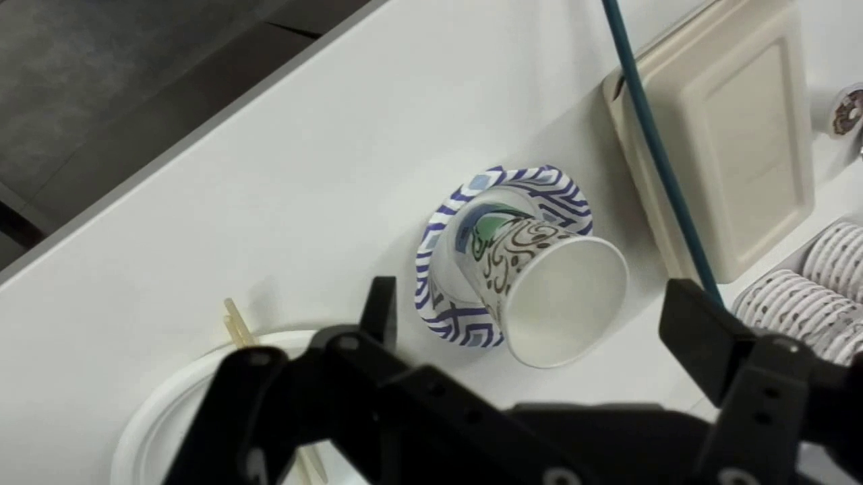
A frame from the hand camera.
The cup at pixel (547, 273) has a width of 10.8 cm.
